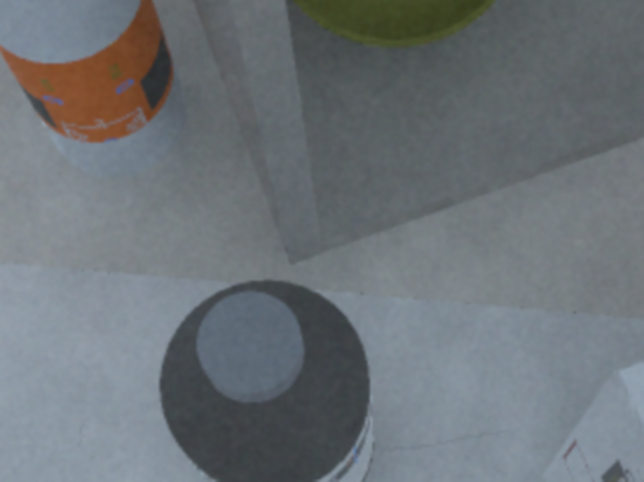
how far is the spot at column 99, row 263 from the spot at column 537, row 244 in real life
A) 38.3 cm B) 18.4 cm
B) 18.4 cm
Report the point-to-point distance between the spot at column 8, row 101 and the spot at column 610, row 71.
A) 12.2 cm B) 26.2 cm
B) 26.2 cm
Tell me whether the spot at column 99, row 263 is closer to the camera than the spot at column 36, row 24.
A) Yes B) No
B) No
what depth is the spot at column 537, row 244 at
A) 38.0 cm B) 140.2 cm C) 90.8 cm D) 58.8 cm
D) 58.8 cm
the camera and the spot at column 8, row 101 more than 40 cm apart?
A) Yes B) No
A) Yes
